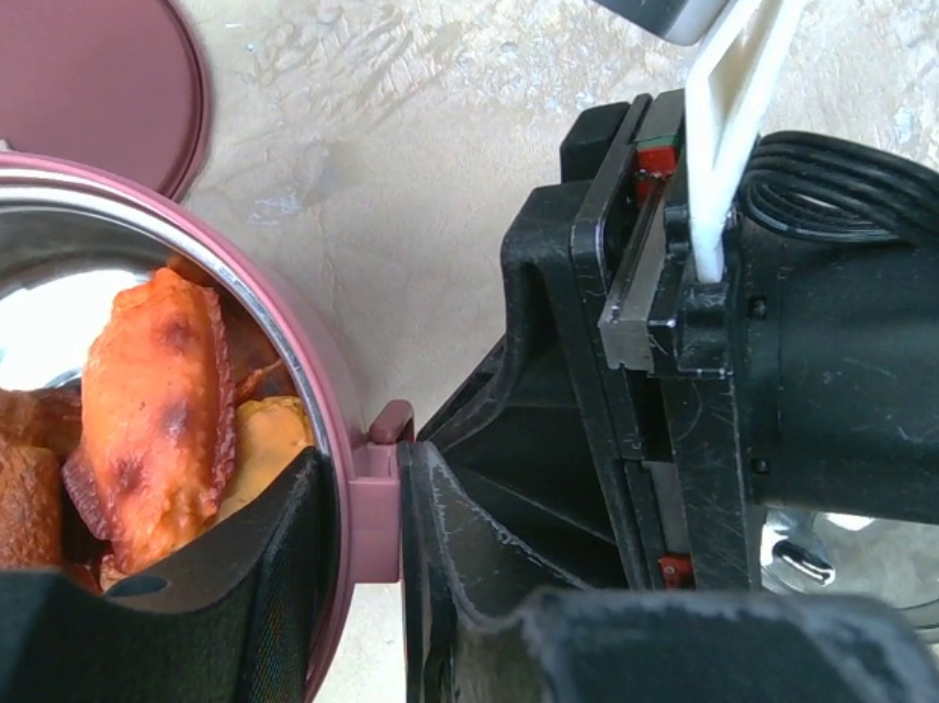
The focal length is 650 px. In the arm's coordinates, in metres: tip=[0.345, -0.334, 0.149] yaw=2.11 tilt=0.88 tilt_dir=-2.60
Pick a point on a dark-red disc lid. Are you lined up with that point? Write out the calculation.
Dark-red disc lid: at (43, 67)
Where the gripper would land if it went straight down: (386, 410)
Offset right in the picture: about -0.148 m
Offset up in the picture: about 0.144 m
Picture right, in the arm's axes = (cos(yaw), sin(yaw)) = (cos(2.11), sin(2.11)) = (-0.513, 0.858)
Picture up, in the arm's axes = (-sin(yaw), cos(yaw)) = (-0.858, -0.513)
Move = offset right * picture right + offset up * picture up = -0.148 * (-0.513, 0.858) + 0.144 * (-0.858, -0.513) = (-0.048, -0.201) m
New position = tip + move = (0.345, -0.334) + (-0.048, -0.201) = (0.297, -0.535) m
Length of the move = sqrt((-0.048)^2 + (-0.201)^2) = 0.207 m
Lined up (within 0.02 m)? 0.207 >= 0.02, so no
